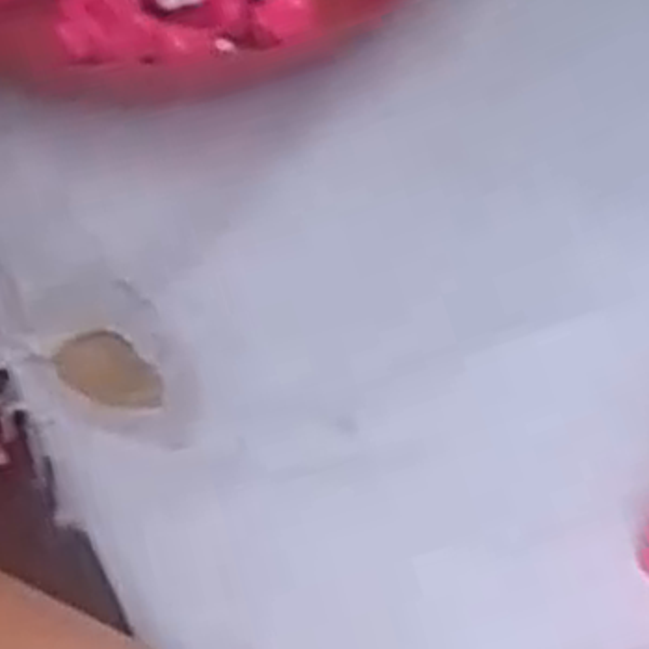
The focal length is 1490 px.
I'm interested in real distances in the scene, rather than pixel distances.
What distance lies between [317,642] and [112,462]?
3.32 inches

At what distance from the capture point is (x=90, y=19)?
50.5 centimetres

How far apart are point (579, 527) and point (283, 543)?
0.08 m

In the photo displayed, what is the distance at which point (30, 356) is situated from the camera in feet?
1.52

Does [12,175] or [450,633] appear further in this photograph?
[12,175]

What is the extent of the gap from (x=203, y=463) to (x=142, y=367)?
38 mm

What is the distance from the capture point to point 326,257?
0.46 metres

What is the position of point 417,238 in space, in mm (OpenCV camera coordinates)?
(29, -27, 461)

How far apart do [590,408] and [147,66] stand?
188mm

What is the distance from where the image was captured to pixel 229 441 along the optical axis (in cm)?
44.2

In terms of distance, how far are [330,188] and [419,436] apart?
0.290 feet

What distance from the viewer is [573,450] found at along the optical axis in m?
0.43

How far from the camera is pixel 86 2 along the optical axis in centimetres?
51.5

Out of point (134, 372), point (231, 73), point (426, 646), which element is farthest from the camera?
point (231, 73)

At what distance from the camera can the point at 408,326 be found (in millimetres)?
451

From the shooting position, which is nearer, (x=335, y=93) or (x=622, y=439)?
(x=622, y=439)

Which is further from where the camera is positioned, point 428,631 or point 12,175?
point 12,175

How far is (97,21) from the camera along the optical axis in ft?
1.67

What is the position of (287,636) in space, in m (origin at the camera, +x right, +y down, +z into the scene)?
(-0.010, 0.085, 0.411)

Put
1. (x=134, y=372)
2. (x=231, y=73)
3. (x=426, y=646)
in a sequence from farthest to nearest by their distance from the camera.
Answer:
(x=231, y=73) > (x=134, y=372) > (x=426, y=646)

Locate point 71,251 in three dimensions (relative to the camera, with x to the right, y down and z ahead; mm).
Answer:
(-82, -23, 480)

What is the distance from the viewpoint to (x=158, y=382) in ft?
1.49

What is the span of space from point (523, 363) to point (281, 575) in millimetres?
96
